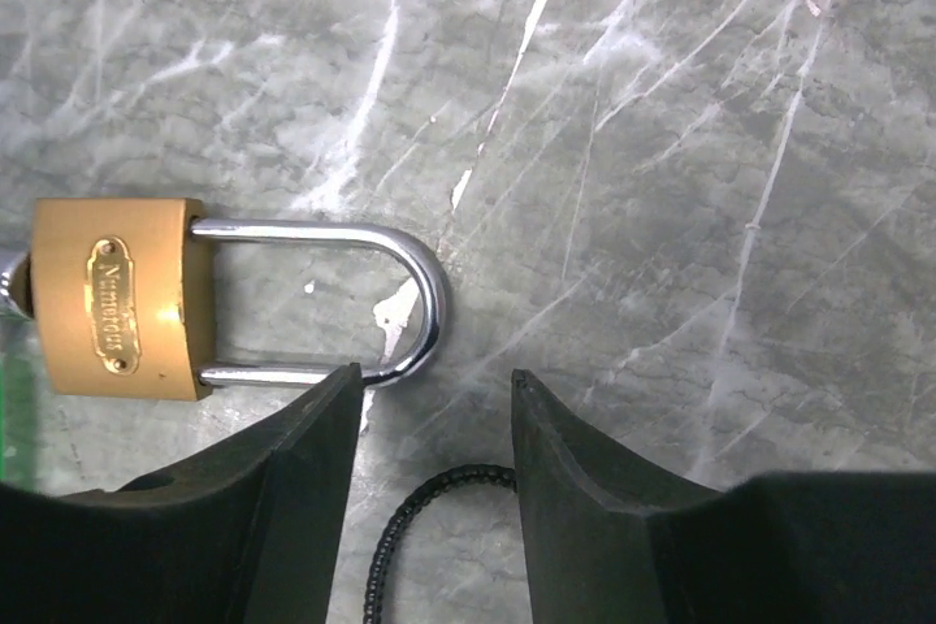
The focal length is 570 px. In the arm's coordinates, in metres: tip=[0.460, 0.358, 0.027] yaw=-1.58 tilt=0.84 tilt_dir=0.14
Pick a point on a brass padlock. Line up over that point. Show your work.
Brass padlock: pixel (121, 250)
Where the gripper would land: (441, 374)
Error right in the picture ≈ -0.084 m
Error up in the picture ≈ 0.034 m
Picture right, in the arm's axes = (cos(yaw), sin(yaw)) = (cos(-1.58), sin(-1.58)) = (-0.009, -1.000)
Picture up, in the arm's axes = (-sin(yaw), cos(yaw)) = (1.000, -0.009)
Move = error right · picture right + error up · picture up = -0.084 · (-0.009, -1.000) + 0.034 · (1.000, -0.009) = (0.035, 0.084) m
Goal = tip + move = (0.460, 0.358) + (0.035, 0.084) = (0.495, 0.442) m
Length of the move = √(0.035² + 0.084²) = 0.091 m
Lined up before the move (within 0.02 m)? 0.091 ≥ 0.02, so no
